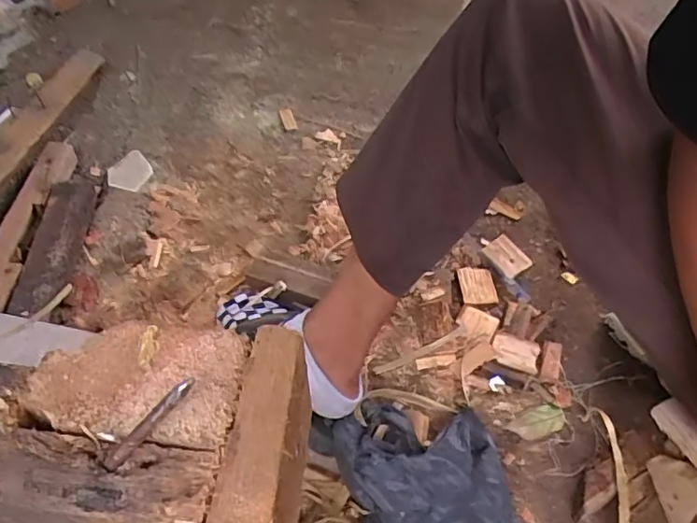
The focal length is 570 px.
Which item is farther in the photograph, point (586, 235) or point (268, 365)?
point (586, 235)

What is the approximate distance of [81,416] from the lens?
16.0 centimetres

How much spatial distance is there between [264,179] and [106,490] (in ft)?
2.828

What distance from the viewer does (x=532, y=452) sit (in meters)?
0.722

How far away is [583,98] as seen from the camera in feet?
1.566

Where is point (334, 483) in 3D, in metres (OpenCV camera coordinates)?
(-0.017, 0.260, 0.664)

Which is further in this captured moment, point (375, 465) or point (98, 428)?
point (375, 465)

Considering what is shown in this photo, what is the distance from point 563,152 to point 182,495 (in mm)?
427

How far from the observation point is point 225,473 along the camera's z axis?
151mm

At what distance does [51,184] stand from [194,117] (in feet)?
0.925

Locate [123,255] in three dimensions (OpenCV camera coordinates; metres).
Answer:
(-0.343, -0.009, 0.865)

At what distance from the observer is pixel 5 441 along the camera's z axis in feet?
0.511

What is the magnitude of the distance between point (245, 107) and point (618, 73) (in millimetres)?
760

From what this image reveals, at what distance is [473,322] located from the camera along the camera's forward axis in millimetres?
835

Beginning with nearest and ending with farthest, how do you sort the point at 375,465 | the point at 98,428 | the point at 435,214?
1. the point at 98,428
2. the point at 435,214
3. the point at 375,465

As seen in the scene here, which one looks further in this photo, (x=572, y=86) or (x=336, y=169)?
(x=336, y=169)

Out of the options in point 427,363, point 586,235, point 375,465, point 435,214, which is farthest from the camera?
point 427,363

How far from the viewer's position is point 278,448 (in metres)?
0.156

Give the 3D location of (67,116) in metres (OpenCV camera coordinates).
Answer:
(-0.491, -0.254, 0.990)

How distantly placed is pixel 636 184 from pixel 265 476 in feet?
1.406

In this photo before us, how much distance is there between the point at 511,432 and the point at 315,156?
57.3cm

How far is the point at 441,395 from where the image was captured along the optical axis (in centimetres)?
76.1

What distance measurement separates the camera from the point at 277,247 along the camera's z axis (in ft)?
2.917
